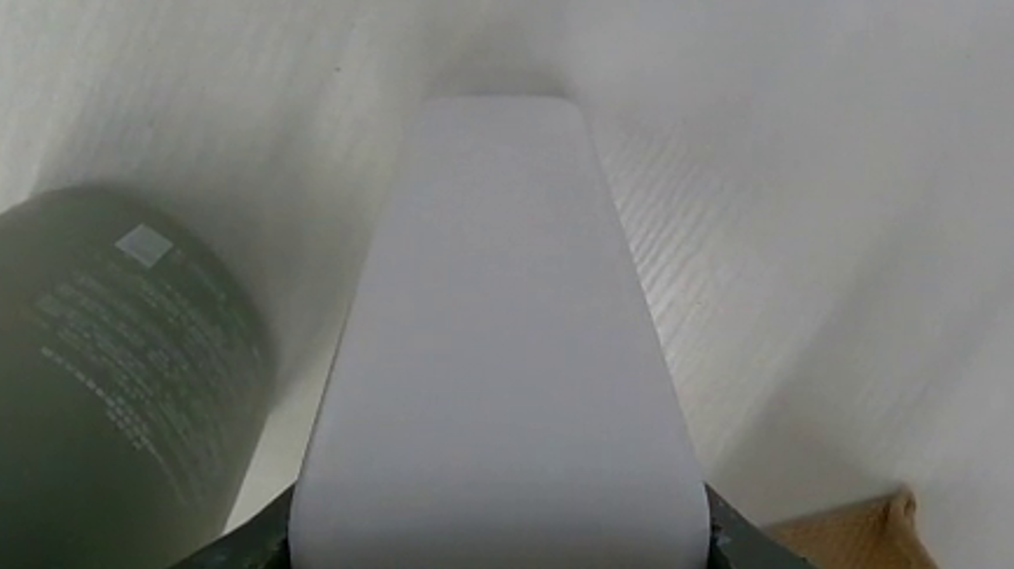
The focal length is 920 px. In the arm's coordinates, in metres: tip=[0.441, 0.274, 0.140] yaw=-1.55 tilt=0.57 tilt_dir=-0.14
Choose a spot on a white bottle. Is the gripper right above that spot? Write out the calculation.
White bottle: at (492, 448)
Spot straight below the gripper: (503, 462)
Error right in the picture ~ -0.006 m
Error up in the picture ~ 0.023 m
Picture right, in the arm's axes = (cos(yaw), sin(yaw)) = (cos(-1.55), sin(-1.55)) = (0.021, -1.000)
Picture up, in the arm's axes = (-sin(yaw), cos(yaw)) = (1.000, 0.021)
Move = error right * picture right + error up * picture up = -0.006 * (0.021, -1.000) + 0.023 * (1.000, 0.021) = (0.023, 0.006) m
New position = tip + move = (0.441, 0.274) + (0.023, 0.006) = (0.464, 0.280) m
Distance to move = sqrt(0.023**2 + 0.006**2) = 0.024 m
Lined up (within 0.02 m)? 0.024 >= 0.02, so no
